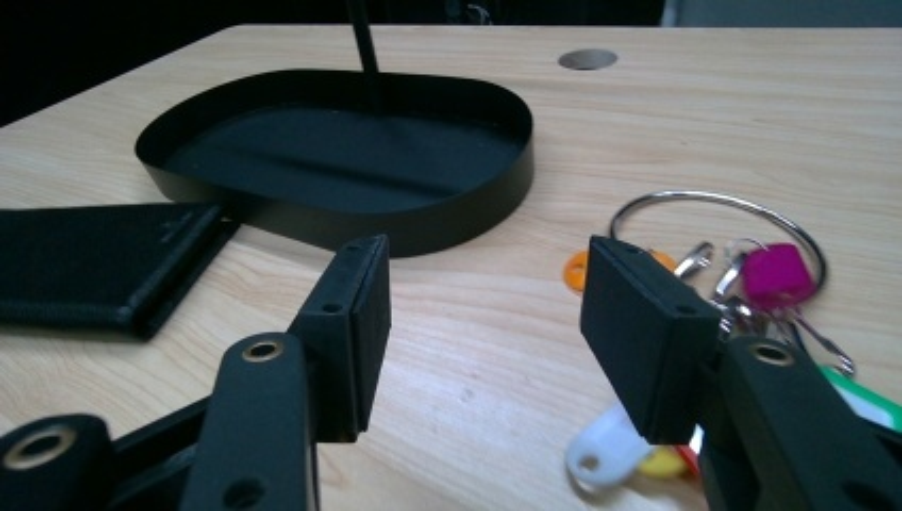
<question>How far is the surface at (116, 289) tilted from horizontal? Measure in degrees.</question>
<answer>1</answer>
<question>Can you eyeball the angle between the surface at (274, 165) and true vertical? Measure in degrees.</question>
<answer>87</answer>
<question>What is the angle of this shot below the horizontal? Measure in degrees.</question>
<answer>41</answer>
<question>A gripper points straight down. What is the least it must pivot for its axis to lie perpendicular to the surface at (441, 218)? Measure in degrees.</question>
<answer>88</answer>
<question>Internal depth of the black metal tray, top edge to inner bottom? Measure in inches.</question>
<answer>1.1</answer>
